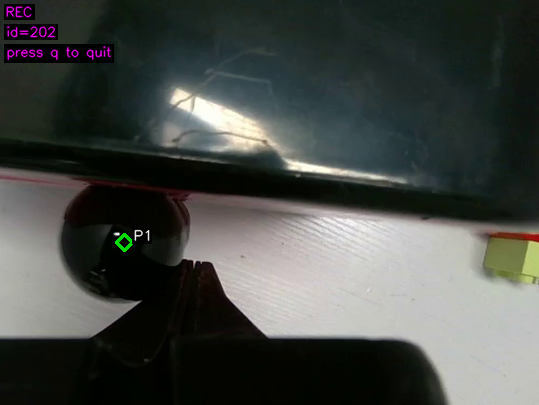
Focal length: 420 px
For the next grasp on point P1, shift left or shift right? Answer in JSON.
{"answer": "left"}
